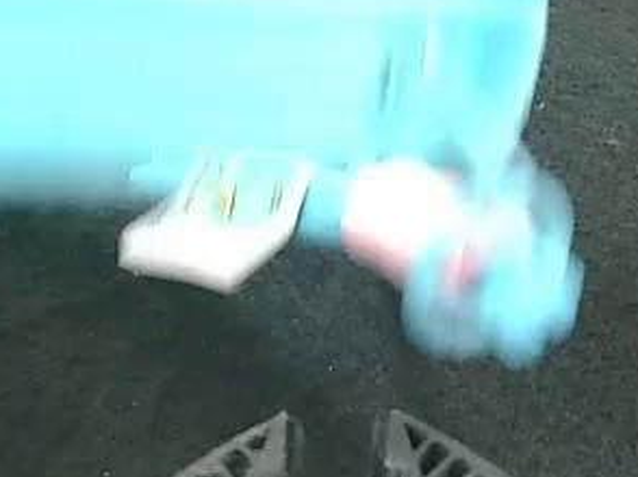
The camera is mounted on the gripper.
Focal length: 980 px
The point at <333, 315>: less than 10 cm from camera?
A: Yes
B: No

B

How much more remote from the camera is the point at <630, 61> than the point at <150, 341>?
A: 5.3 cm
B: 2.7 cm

A

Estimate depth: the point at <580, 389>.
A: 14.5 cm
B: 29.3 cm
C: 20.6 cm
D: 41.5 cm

C

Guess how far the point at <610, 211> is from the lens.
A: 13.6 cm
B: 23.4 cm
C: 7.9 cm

B

